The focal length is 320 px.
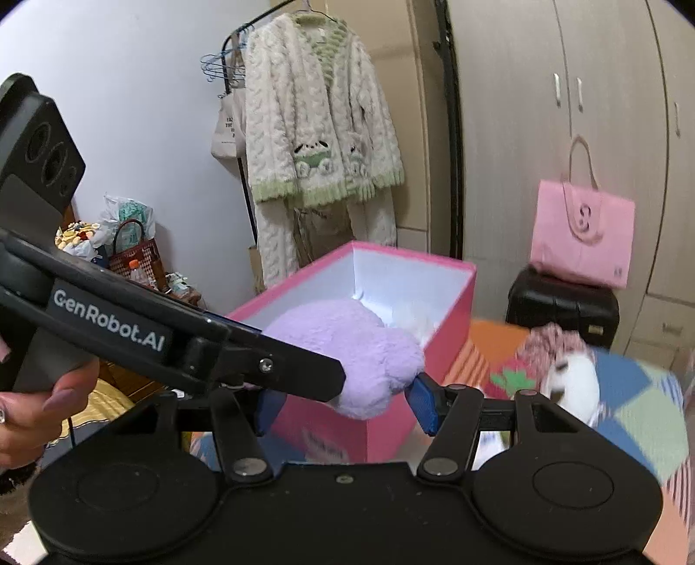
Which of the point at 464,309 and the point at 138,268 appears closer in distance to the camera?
the point at 464,309

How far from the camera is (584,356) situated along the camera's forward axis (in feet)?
0.914

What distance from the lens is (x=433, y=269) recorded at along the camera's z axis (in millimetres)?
441

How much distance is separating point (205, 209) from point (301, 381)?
1.439 m

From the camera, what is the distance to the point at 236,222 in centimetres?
146.8

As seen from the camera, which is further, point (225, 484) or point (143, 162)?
point (143, 162)

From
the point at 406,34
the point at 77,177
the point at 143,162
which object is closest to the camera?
the point at 77,177

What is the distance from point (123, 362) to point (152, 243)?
1.260m

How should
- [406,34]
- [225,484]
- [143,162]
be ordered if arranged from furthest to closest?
[143,162]
[406,34]
[225,484]

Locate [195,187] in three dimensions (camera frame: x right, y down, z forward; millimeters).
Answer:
(-651, -503, 1261)

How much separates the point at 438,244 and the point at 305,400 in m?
1.187

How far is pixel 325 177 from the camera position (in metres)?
0.915

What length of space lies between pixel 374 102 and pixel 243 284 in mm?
1067

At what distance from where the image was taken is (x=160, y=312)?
0.227 ft

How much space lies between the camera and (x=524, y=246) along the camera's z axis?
93.5cm

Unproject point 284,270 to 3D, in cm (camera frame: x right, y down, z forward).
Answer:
(-18.7, -9.6, 101.2)

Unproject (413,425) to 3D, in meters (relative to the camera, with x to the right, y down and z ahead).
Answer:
(0.076, 0.133, 0.326)

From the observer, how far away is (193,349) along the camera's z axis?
7.4 centimetres

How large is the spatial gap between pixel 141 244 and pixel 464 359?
1.160m

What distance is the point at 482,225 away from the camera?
3.254ft

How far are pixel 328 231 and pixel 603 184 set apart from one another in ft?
3.769

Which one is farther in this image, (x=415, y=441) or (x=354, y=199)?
(x=354, y=199)

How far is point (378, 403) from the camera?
124 millimetres
